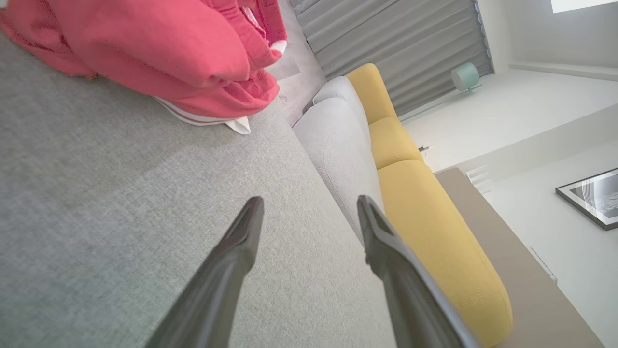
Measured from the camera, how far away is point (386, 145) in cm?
199.7

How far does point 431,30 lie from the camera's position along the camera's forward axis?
2.979m

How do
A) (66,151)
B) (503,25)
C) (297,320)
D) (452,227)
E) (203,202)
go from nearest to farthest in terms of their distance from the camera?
(66,151) < (203,202) < (297,320) < (452,227) < (503,25)

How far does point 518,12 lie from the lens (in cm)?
253.7

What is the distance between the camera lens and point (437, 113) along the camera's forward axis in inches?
114.79

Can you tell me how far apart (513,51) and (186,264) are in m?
4.242

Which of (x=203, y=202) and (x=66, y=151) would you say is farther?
(x=203, y=202)

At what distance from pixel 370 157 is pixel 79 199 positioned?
1266mm

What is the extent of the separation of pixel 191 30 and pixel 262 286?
0.175 m

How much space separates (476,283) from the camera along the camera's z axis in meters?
0.749

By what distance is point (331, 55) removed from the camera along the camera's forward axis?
129.27 inches

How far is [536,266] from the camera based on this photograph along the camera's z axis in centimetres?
95.8

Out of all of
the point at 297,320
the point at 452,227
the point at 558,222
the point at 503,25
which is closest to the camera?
the point at 297,320

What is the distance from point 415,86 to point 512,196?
224.3cm

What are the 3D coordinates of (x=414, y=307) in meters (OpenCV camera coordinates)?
(0.028, 0.032, 0.061)

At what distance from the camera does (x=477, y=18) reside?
112.46 inches

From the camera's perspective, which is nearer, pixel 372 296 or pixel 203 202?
pixel 203 202

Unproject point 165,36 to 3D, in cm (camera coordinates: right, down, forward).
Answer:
(-6.0, -6.2, 9.6)

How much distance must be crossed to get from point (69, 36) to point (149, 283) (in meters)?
0.123

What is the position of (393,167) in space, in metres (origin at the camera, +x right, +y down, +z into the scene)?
(0.590, -0.119, 1.651)

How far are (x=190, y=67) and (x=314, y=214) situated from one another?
24.4cm

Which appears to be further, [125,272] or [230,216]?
[230,216]

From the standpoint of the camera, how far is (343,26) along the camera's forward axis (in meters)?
3.083
